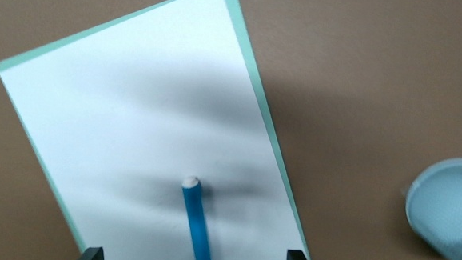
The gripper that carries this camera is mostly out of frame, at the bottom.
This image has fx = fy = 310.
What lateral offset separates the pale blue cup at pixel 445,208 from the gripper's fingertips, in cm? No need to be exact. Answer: 19cm to the right.
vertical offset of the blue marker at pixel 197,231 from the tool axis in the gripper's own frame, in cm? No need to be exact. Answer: 4cm down.
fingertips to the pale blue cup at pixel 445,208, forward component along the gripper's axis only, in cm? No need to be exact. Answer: 7cm.
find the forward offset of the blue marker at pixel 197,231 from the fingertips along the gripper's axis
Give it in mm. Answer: 123mm.
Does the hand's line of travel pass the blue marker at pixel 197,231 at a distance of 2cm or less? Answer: No.
